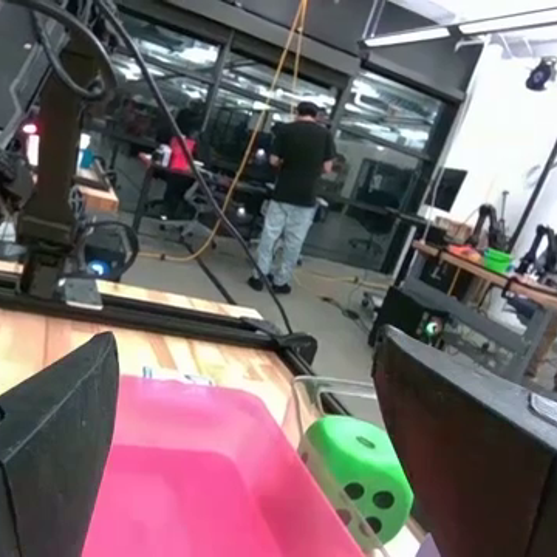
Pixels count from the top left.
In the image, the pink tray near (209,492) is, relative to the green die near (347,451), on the left.
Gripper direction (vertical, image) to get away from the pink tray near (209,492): up.
